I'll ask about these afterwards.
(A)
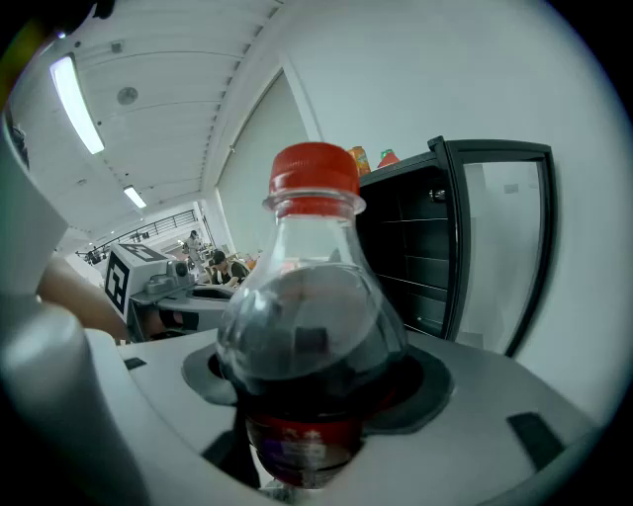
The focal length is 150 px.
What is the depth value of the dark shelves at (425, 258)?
24.5 inches

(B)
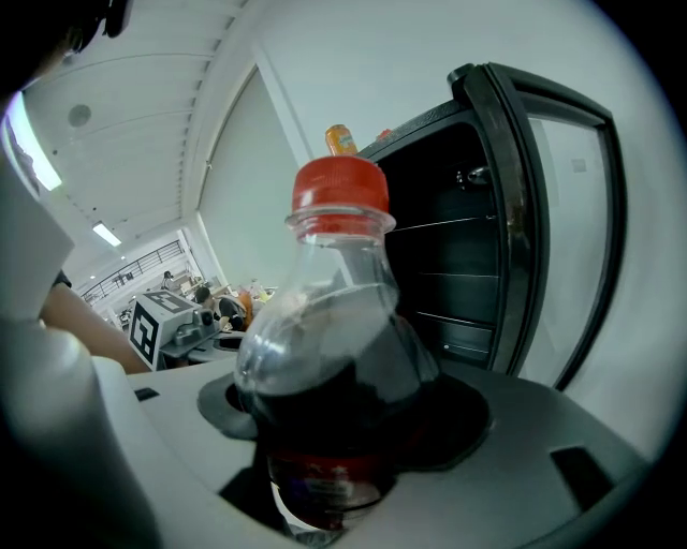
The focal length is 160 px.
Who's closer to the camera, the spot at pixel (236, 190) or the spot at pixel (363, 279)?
the spot at pixel (363, 279)

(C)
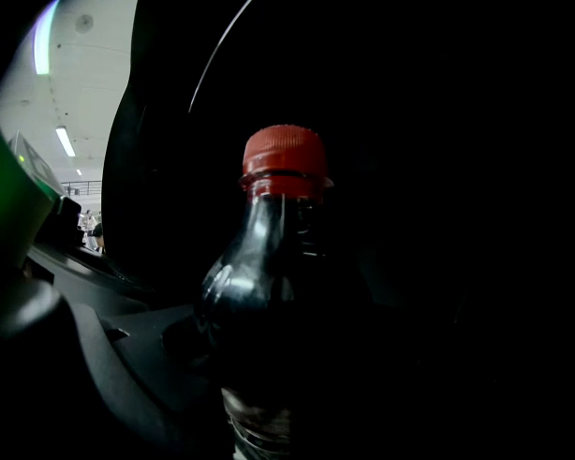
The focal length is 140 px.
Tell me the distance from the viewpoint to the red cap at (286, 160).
3.0 inches

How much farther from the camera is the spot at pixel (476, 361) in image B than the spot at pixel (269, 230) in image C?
19.2 inches

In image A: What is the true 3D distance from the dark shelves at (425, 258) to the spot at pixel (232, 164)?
119.5 inches

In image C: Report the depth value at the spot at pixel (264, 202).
3.3 inches

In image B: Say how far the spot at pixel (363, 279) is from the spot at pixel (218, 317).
77.2 inches

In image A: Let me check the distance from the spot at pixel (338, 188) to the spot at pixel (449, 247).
13.3 inches

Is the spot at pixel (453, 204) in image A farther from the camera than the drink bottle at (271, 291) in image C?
yes

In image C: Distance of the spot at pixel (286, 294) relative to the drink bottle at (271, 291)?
0.3 inches

